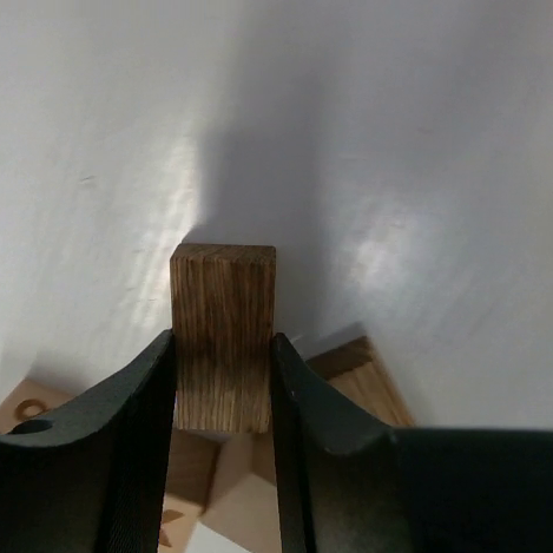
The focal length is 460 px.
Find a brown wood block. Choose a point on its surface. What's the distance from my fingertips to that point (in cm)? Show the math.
Where the fingertips would meet: at (223, 340), depth: about 14.9 cm
Brown wood block: at (222, 283), depth: about 12.8 cm
Forward = object depth - fingertip depth = 12.8 - 14.9 = -2.1 cm
Right of the fingertips: about 0.0 cm
Down from the fingertips: about -1.8 cm
Straight-line distance = sqrt(forward^2 + right^2 + down^2) = sqrt((-2.1)^2 + 0.0^2 + (-1.8)^2) = 2.8 cm
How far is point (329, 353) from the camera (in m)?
0.153
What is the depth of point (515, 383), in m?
0.152
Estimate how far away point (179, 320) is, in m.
0.133
